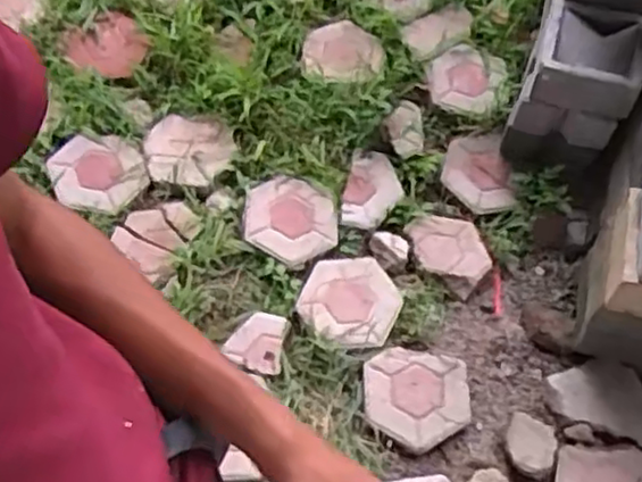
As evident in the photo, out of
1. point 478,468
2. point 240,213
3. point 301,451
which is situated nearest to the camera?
point 301,451

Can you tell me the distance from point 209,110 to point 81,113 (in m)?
0.283

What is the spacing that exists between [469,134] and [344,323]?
0.572 metres

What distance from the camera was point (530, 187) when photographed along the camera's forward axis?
1678 mm

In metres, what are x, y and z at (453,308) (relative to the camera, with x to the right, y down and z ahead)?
(0.280, 0.143, 1.619)

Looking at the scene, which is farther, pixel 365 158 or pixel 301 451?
pixel 365 158

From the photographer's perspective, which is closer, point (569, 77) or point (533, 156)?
point (569, 77)

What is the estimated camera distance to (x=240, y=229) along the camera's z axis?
163.6cm

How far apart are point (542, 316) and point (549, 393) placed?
6.64 inches

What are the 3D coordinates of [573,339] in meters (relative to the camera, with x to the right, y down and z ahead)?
(0.504, 0.196, 1.537)

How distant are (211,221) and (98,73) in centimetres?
45.0

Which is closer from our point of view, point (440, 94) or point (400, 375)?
point (400, 375)

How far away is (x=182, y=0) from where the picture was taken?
182.5 cm

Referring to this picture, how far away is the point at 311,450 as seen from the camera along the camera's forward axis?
1.740 feet

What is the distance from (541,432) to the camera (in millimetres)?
1456

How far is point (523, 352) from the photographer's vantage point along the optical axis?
1575 millimetres

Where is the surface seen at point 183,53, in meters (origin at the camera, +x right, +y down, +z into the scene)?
(-0.316, -0.429, 1.753)

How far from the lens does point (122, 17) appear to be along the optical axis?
70.46 inches

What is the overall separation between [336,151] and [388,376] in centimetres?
52.3

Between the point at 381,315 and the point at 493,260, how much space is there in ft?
0.985

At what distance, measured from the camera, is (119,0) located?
1808 millimetres

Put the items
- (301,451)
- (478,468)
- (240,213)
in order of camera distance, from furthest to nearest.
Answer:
1. (240,213)
2. (478,468)
3. (301,451)

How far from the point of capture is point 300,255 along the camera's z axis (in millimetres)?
1607
